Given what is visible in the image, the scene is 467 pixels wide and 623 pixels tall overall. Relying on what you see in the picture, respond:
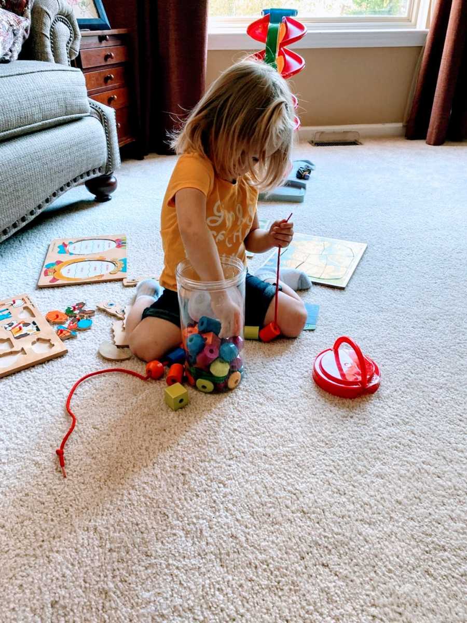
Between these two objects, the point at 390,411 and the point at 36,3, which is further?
the point at 36,3

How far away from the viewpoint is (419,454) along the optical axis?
0.71 metres

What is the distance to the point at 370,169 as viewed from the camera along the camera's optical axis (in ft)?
6.81

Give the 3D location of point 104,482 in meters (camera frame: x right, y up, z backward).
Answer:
(-0.18, -0.24, -0.66)

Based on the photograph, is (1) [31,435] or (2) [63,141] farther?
(2) [63,141]

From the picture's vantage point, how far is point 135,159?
2225mm

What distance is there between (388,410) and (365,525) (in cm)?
23

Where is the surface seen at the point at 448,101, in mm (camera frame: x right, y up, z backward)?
(1054, 1028, -2334)

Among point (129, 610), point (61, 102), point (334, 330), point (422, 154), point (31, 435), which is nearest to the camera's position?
point (129, 610)

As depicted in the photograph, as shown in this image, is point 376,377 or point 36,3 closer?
point 376,377

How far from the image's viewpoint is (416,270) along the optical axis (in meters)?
1.24

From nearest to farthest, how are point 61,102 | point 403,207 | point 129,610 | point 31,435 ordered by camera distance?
point 129,610 → point 31,435 → point 61,102 → point 403,207

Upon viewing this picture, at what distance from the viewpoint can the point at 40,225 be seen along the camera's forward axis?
4.82 ft

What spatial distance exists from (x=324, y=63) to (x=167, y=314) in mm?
2123

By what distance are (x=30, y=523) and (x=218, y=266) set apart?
18.1 inches

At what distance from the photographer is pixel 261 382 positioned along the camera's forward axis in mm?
852

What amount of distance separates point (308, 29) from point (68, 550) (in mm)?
2625

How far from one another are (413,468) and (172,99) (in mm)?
1977

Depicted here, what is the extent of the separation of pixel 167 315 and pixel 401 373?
45 centimetres

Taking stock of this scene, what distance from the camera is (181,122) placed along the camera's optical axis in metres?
2.23

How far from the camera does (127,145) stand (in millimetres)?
2266

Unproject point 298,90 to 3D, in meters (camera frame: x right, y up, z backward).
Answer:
(0.35, 1.18, -2.54)

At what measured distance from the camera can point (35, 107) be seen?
124cm
